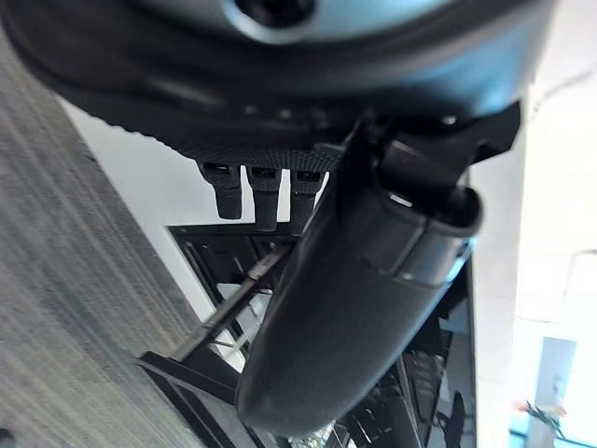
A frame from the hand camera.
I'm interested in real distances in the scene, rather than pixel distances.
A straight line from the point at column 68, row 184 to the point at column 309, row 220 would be 76.5cm long.
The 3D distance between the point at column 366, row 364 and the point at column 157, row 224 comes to 77.5cm.
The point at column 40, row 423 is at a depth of 56.0cm.
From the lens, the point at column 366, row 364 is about 6.4cm away.
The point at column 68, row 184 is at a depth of 61.3cm.
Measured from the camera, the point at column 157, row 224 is 72.2cm away.
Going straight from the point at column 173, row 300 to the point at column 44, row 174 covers 41.2cm.
